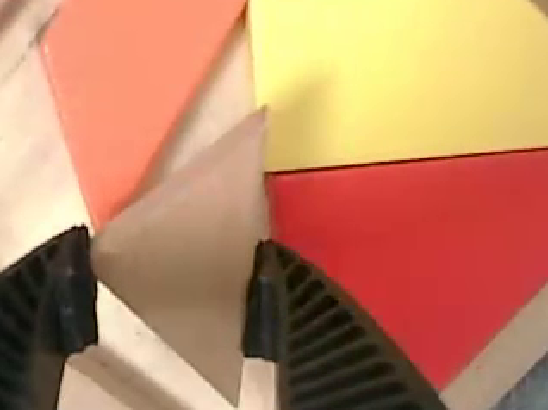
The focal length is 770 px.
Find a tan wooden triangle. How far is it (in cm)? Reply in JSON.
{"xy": [174, 255], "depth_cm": 11.7}
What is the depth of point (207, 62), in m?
0.126
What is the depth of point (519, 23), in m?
0.127
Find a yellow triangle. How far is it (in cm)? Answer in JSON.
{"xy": [397, 49], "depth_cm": 12.6}
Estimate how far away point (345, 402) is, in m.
0.091
